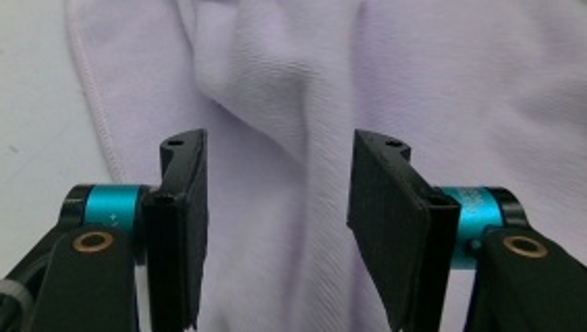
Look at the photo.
The spot at pixel (164, 75) vs the spot at pixel (137, 171), which is nearer the lens?
Answer: The spot at pixel (137, 171) is nearer the lens.
Depth-wise, the spot at pixel (256, 156) or the spot at pixel (426, 227): which comes first?
Answer: The spot at pixel (426, 227), by the look of it.
distance from the spot at pixel (137, 171) to the spot at pixel (1, 187)? A rough figure will do.
Answer: It comes to 59 millimetres.
Depth estimate for the spot at pixel (185, 75), please. A rough figure will do.
Answer: Close to 225 millimetres.
depth of the spot at pixel (252, 140)
A rough figure will do.
Answer: 204 millimetres or so.
Depth of the spot at pixel (1, 187) from the viewer? A rough figure will do.
Answer: The spot at pixel (1, 187) sits about 181 millimetres away.
Find the distance between the spot at pixel (252, 140) and the spot at pixel (164, 75). A rough figure will do.
Answer: They're about 62 millimetres apart.
